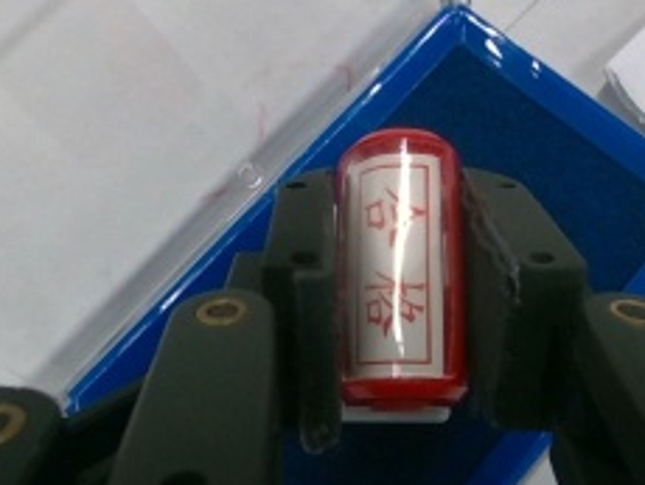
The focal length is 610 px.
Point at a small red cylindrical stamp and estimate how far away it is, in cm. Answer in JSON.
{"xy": [399, 253], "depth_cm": 10.2}
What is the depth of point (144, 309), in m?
0.148
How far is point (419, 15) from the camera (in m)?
0.166
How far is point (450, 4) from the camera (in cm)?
14.7
